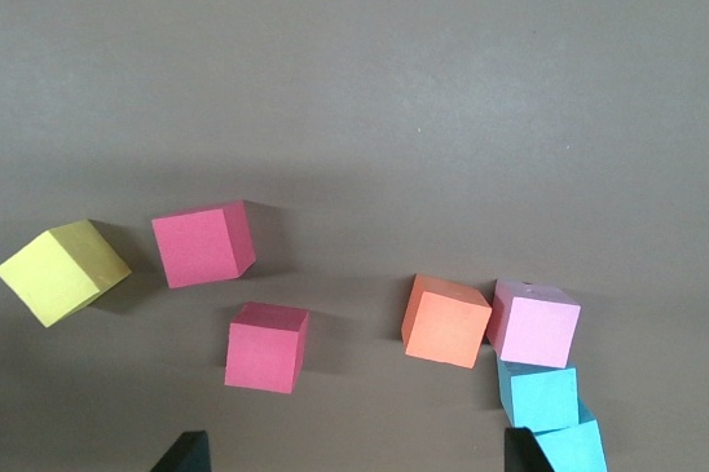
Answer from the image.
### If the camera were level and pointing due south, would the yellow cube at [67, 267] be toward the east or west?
east

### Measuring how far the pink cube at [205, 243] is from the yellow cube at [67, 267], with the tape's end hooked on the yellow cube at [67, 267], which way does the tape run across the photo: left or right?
right

